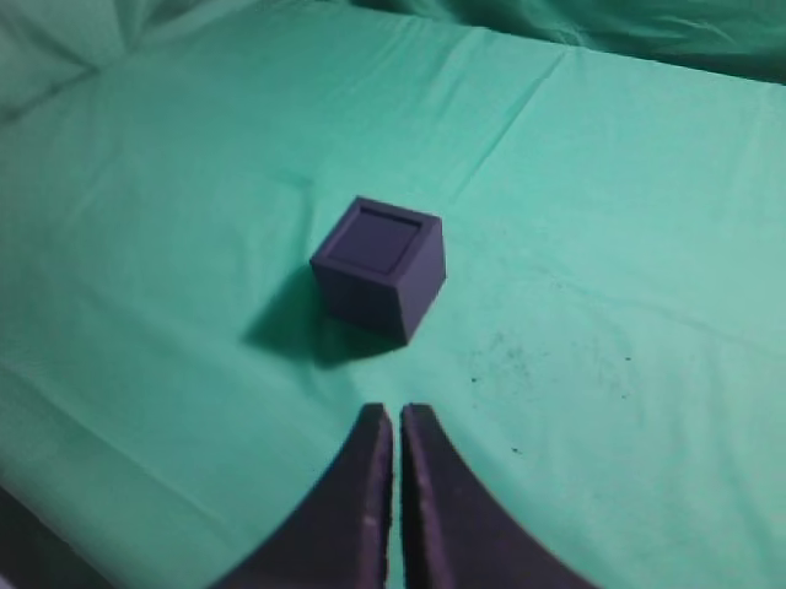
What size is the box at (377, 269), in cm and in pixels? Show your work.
Real size ≈ 10.6 cm
Edge pixels: (354, 324), (404, 209)
Size in the image = √((404 − 354)² + (324 − 209)²) = 125 px
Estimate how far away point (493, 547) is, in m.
0.070
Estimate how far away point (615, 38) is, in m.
0.771
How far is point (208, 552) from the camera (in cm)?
41.1
